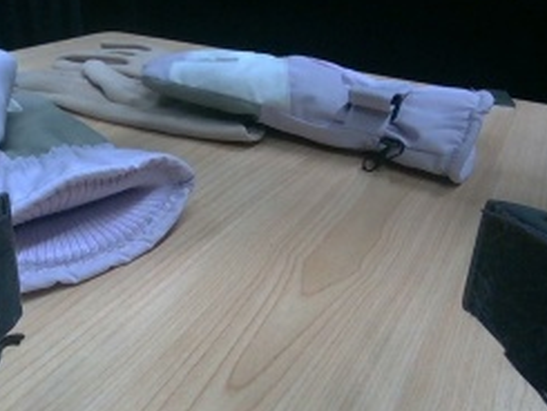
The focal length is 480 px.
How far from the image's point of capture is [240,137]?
343 mm

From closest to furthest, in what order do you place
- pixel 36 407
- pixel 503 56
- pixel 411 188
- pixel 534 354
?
pixel 534 354
pixel 36 407
pixel 411 188
pixel 503 56

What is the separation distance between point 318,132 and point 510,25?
0.332m

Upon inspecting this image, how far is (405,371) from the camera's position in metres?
0.177

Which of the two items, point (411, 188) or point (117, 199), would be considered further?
point (411, 188)

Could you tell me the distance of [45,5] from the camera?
127.0 centimetres

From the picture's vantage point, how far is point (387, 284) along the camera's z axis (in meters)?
0.221

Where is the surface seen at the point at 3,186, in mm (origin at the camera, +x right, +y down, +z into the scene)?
(-120, -8, 199)

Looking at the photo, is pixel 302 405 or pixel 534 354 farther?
pixel 302 405

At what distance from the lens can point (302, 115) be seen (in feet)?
1.090

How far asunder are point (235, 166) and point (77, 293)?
0.480 ft

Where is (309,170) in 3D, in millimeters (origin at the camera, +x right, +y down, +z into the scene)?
(21, -22, 316)

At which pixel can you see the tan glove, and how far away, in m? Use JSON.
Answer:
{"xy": [103, 90], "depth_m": 0.397}

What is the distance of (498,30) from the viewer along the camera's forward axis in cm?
55.1

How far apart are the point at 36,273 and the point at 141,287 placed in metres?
0.044

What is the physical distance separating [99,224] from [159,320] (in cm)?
5.9

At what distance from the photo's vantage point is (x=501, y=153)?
1.202 feet

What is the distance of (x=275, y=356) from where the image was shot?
17.6 centimetres
